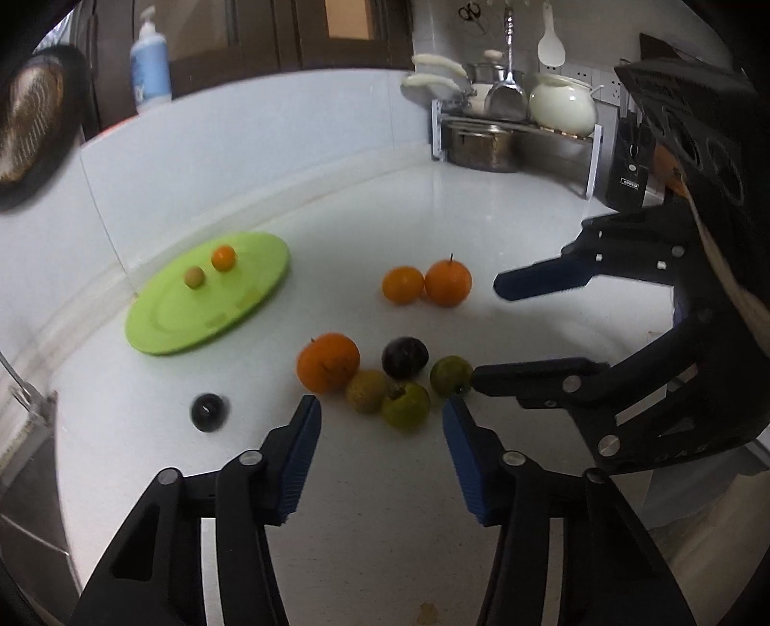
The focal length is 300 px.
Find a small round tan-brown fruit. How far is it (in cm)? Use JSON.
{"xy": [367, 390], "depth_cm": 17.1}
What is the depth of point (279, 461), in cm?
7.6
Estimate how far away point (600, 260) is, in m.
0.112
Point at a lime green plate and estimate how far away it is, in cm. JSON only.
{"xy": [172, 316], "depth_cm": 27.0}
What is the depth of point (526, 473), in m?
0.065
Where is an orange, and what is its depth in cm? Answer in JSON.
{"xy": [327, 364], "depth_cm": 17.3}
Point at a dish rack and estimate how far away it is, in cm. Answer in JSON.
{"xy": [442, 109], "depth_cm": 56.3}
